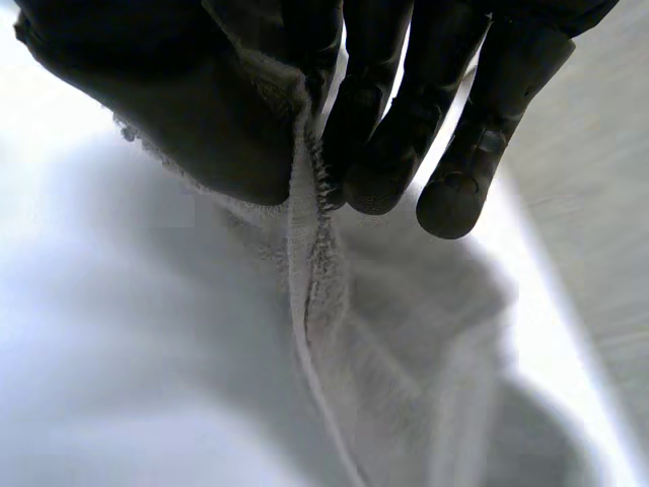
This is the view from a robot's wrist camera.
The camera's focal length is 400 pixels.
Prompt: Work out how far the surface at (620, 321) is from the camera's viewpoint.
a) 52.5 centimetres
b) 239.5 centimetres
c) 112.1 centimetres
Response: a

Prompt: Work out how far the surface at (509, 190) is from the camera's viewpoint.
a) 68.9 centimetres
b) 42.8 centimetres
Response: a

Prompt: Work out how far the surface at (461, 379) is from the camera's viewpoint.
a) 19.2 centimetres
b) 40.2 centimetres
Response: b

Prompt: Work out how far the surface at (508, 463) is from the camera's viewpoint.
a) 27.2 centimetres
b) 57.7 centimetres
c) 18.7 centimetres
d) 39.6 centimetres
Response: d

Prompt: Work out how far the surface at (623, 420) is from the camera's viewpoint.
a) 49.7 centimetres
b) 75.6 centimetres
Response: a

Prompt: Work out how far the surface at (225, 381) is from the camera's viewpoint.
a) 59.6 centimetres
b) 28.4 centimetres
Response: b

